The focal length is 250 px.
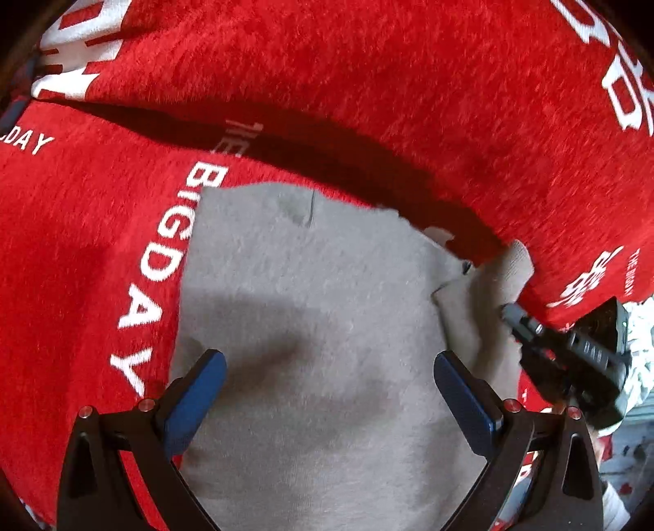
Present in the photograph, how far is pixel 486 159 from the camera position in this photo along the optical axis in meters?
0.159

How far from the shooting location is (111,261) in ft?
0.466

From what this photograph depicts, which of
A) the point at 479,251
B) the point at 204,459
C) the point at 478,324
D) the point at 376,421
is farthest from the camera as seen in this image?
the point at 479,251

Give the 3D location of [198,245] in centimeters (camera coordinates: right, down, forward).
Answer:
(-8.6, -2.2, 15.1)

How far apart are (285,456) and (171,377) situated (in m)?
0.093

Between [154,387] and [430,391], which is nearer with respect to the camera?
[154,387]

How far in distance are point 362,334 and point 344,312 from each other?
0.023m

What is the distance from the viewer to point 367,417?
17.2 cm

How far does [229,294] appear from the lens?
15.0 cm

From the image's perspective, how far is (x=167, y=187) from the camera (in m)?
0.174

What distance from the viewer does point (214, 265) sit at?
15.1 cm

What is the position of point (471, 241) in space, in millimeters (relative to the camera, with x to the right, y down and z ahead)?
(178, -46, 274)

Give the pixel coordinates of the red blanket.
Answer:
(368,82)

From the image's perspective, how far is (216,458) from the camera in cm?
11.8

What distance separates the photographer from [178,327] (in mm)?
127

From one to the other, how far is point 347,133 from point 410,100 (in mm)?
53

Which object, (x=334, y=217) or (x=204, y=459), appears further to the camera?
(x=334, y=217)

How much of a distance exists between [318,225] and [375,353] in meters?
0.112
